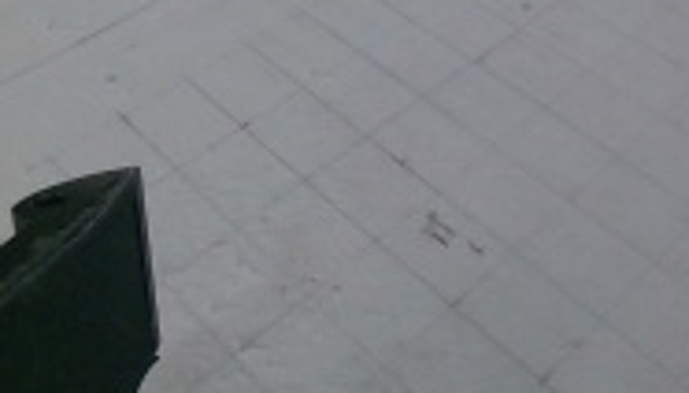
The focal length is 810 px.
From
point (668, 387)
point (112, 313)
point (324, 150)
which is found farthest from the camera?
point (324, 150)

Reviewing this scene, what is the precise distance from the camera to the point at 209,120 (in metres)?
0.20

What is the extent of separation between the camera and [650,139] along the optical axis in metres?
0.20

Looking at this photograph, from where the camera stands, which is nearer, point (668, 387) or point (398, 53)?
point (668, 387)

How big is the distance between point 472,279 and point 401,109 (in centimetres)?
5.3

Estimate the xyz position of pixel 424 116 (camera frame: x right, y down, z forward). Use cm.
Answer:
(2.1, -2.0, 20.2)

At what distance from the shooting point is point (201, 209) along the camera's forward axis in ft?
0.61

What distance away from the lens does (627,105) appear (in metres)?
0.20

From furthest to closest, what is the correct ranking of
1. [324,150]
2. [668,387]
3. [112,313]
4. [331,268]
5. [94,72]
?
1. [94,72]
2. [324,150]
3. [331,268]
4. [668,387]
5. [112,313]

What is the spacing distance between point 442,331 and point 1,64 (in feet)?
0.45

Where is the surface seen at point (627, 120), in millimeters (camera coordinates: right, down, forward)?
(73, -19, 199)

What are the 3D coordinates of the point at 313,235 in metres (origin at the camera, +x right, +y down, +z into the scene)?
(-0.006, 0.008, 0.181)

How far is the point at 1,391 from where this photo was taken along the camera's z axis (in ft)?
0.23

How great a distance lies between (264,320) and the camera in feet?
0.55

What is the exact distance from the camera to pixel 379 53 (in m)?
0.22

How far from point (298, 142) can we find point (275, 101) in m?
0.01

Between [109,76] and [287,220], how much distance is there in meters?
0.07

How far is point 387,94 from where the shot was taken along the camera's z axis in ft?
0.68

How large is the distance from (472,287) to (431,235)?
0.02 meters

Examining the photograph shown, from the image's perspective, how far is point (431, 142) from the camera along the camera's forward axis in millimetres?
197

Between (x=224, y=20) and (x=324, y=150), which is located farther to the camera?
(x=224, y=20)

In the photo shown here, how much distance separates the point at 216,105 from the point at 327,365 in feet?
0.26

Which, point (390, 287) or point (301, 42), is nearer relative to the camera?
point (390, 287)
